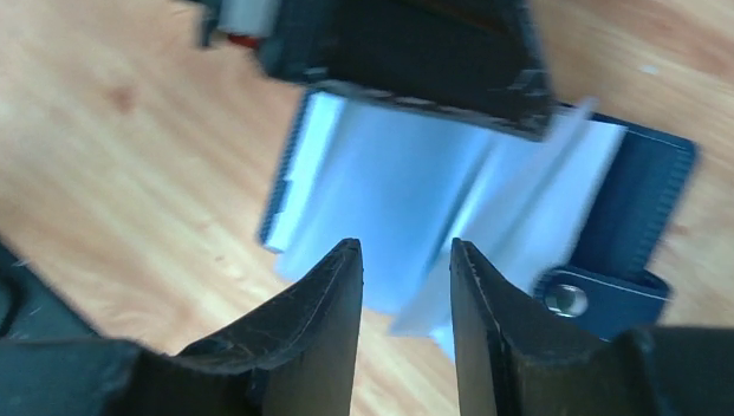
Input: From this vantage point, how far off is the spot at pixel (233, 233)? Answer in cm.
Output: 25.2 cm
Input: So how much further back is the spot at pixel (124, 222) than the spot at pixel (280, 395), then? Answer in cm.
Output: 21.7 cm
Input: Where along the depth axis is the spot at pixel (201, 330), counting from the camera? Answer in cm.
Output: 26.2 cm
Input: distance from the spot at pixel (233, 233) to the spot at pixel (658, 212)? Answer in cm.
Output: 18.6 cm
